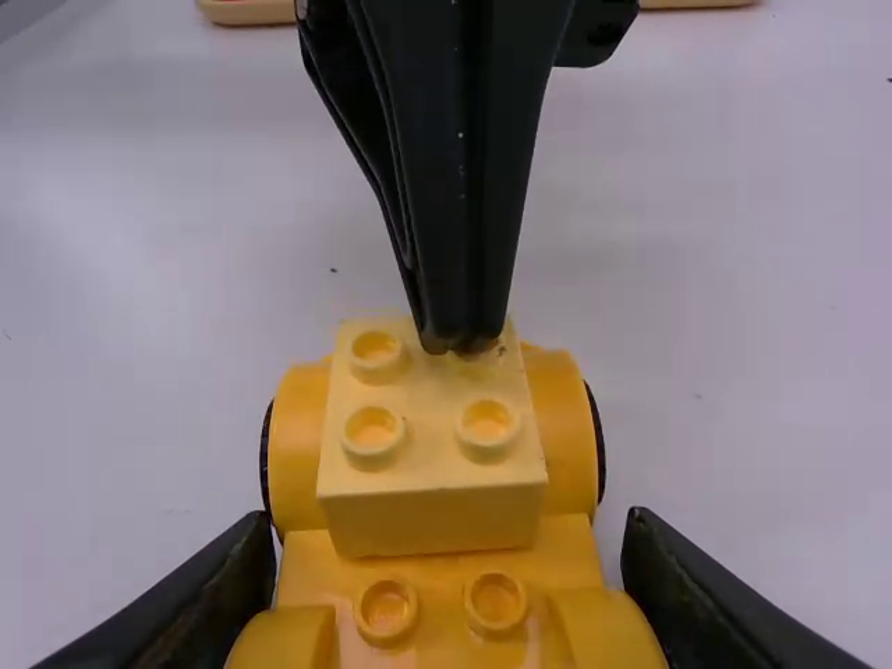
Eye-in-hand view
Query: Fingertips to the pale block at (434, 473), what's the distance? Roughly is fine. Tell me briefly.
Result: It's 3 cm.
